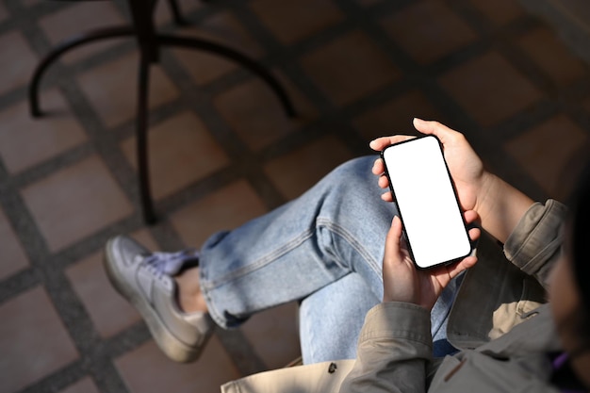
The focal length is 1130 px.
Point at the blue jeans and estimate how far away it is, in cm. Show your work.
Pixel: (311, 264)
Edge pixels: (202, 285), (456, 283)
Size in the image = √((456 − 202)² + (285 − 283)²) = 254 px
Real size ≈ 33.1 cm
Distance from the camera = focal length × real size / size in the image = 1130 × 33.1 / 254 = 147.3 cm
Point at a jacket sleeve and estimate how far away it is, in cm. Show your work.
Pixel: (537, 239)
Edge pixels: (527, 273), (551, 200)
Size in the image = √((551 − 527)² + (273 − 200)²) = 77 px
Real size ≈ 9.2 cm
Distance from the camera = focal length × real size / size in the image = 1130 × 9.2 / 77 = 135.0 cm
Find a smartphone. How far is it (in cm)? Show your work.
Pixel: (426, 202)
Edge pixels: (407, 140), (445, 264)
Size in the image = √((445 − 407)² + (264 − 140)²) = 130 px
Real size ≈ 15.8 cm
Distance from the camera = focal length × real size / size in the image = 1130 × 15.8 / 130 = 137.3 cm
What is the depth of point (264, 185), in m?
1.94
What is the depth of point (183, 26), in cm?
213.2
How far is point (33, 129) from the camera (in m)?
1.99
